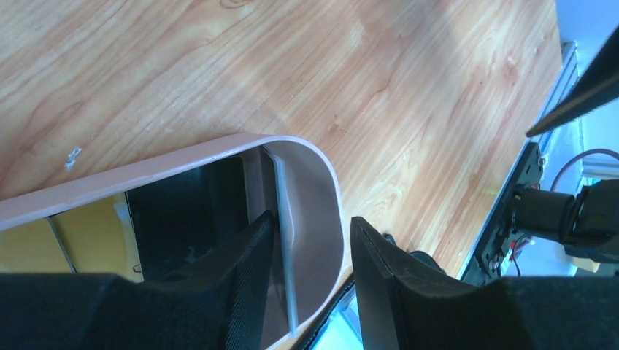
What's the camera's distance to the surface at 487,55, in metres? 0.334 m
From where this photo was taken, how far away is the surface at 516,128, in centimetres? 41.1 cm
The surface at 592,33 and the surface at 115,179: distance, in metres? 0.683 m
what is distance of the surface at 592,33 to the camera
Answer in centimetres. 49.8 cm
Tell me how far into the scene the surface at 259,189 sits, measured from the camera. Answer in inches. 6.6 in
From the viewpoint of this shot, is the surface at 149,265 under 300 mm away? yes
